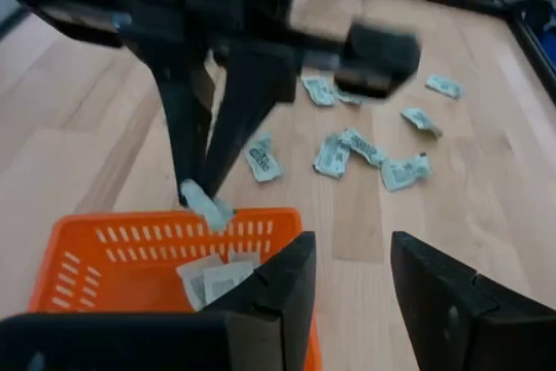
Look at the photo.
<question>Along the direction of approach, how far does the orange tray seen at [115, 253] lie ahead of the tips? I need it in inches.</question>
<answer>4.2 in.</answer>
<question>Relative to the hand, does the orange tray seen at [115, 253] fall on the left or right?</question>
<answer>Left.</answer>
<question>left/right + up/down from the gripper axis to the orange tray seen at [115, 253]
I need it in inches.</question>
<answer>Left 6.1 in / down 2.7 in.</answer>
